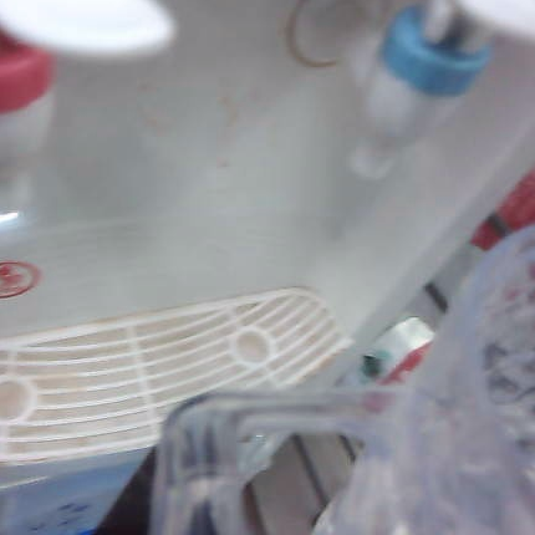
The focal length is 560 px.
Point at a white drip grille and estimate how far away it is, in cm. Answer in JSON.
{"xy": [90, 388], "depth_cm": 26.7}
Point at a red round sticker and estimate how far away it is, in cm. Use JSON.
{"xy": [5, 279], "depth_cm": 23.4}
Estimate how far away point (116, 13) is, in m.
0.068
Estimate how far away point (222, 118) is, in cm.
19.7
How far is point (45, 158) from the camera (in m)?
0.187
